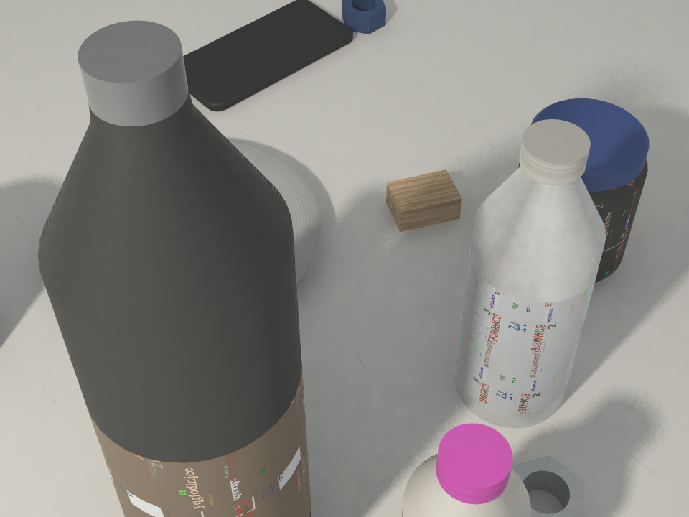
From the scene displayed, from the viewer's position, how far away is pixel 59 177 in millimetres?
714

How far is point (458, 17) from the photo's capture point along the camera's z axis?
837 millimetres

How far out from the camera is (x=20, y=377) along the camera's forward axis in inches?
23.63

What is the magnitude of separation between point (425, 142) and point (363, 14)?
0.141m

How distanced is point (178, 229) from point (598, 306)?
0.381m

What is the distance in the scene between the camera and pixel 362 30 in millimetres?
821

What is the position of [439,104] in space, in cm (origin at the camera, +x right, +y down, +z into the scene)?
(7.1, -11.5, 76.3)

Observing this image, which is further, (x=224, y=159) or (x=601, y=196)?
(x=601, y=196)

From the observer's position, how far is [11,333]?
0.622 m

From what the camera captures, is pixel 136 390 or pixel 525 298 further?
pixel 525 298

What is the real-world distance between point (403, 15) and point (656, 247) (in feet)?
0.990

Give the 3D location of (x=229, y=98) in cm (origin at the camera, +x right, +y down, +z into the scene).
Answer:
(-8.5, -11.8, 75.7)

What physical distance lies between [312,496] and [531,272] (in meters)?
0.174

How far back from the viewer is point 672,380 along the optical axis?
0.595 metres

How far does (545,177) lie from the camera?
0.455m

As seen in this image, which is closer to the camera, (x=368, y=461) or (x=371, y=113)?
(x=368, y=461)

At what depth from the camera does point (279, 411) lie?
1.290 ft
